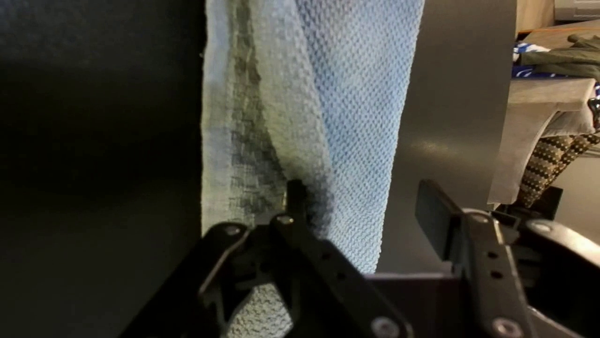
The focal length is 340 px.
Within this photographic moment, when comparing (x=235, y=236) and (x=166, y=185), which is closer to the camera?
(x=235, y=236)

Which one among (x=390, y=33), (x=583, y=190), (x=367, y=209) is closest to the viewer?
(x=390, y=33)

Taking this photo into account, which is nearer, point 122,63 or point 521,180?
point 122,63

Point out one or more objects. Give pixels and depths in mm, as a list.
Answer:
- towel (361, 94): 212 mm

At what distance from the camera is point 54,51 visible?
0.333ft

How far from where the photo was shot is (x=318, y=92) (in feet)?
0.60

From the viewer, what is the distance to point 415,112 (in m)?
0.30

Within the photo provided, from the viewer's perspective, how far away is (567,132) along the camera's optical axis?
6.389 feet

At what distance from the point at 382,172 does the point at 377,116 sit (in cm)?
4.6

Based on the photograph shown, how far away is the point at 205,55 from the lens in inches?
5.21

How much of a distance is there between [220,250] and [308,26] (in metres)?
0.11

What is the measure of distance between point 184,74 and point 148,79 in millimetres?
14

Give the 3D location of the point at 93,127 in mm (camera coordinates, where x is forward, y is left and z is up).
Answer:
(115, 70, 14)

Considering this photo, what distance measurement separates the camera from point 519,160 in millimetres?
2132

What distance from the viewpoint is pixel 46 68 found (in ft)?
0.33

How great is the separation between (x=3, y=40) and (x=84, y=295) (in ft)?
0.29

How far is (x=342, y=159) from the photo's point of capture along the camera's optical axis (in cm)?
22.2

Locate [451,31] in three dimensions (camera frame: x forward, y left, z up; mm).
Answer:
(316, -137, 127)
